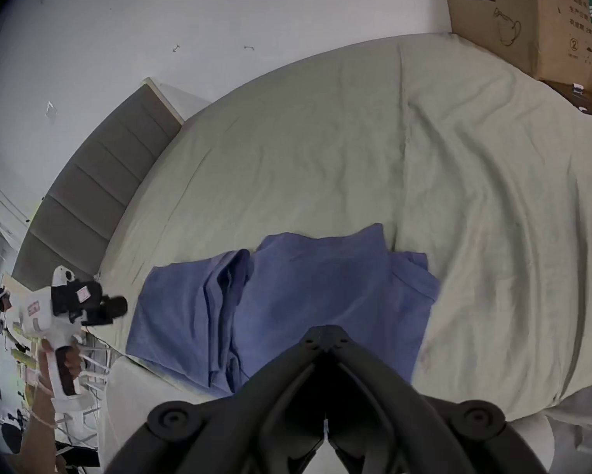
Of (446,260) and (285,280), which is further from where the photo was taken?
(285,280)

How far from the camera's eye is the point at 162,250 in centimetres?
41.0

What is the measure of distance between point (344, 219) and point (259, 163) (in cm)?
22.5

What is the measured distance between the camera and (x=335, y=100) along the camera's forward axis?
41.7cm

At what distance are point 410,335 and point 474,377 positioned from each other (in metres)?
0.071

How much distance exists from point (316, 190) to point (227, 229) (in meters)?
0.150

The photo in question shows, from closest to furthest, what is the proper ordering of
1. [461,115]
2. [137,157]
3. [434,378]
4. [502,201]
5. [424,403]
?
[424,403]
[434,378]
[502,201]
[461,115]
[137,157]

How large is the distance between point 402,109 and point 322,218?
0.253 metres

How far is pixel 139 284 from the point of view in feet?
1.299

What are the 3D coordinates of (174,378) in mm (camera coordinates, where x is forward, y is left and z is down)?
(242, 177, 195)

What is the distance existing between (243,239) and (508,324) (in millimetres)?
324

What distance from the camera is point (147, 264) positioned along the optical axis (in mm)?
416

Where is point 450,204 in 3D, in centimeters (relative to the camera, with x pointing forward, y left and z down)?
(19.6, -16.4, -3.6)

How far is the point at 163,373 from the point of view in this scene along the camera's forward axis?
0.836 ft

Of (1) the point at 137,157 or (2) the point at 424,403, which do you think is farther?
(1) the point at 137,157

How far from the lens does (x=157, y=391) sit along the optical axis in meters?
0.244

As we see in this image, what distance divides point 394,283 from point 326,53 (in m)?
0.987

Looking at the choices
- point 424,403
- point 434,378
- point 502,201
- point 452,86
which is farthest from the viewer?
point 452,86

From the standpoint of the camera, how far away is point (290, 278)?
221 millimetres

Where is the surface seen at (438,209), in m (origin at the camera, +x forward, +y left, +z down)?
(0.200, -0.150, -0.030)

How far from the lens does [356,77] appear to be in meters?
0.453

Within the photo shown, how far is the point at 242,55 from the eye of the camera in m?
0.806

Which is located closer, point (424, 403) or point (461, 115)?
point (424, 403)
